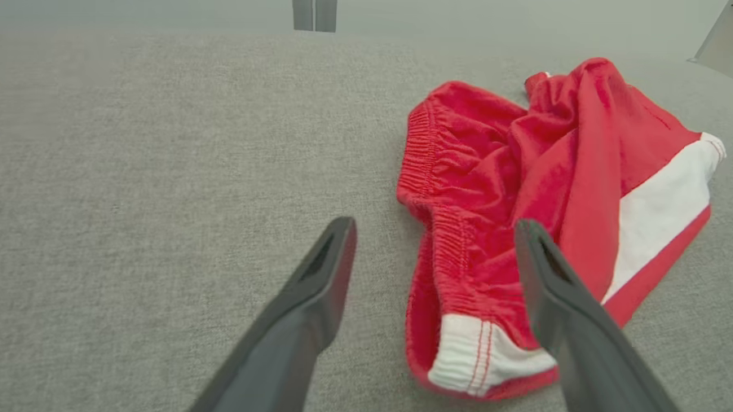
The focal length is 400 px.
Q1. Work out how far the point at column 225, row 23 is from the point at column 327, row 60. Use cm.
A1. Close to 43.6 centimeters.

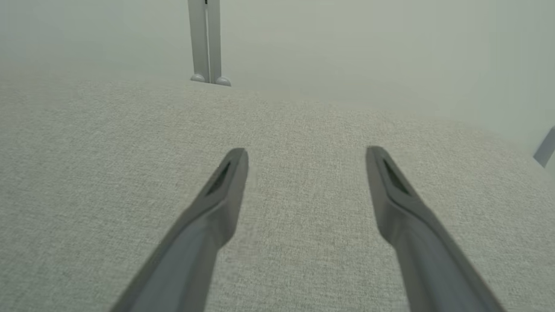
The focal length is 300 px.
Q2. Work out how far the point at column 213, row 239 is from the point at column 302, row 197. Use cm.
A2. Close to 19.2 centimeters.

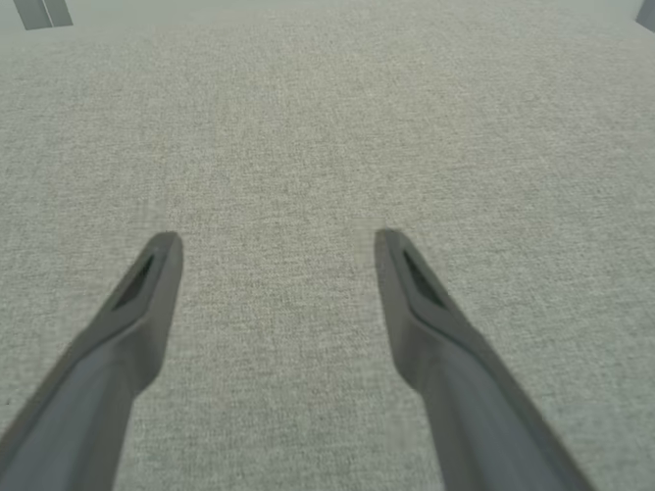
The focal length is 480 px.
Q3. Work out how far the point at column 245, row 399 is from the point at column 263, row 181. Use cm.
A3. Close to 10.2 centimeters.

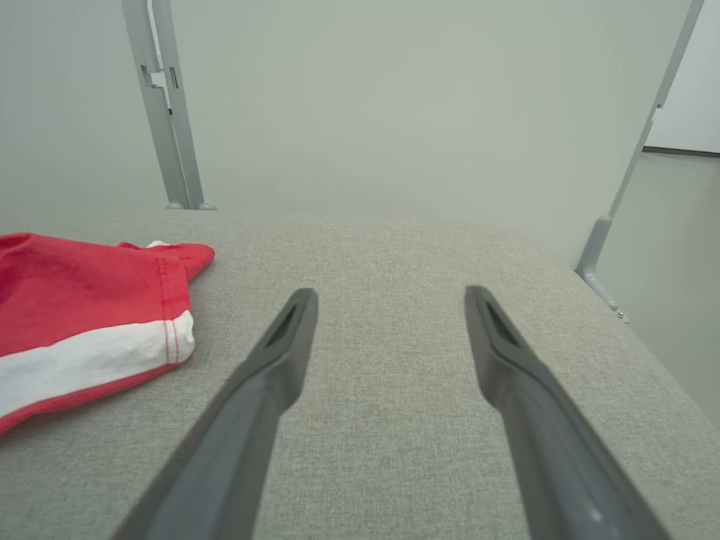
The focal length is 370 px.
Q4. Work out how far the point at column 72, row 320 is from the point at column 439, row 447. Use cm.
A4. Close to 24.4 centimeters.

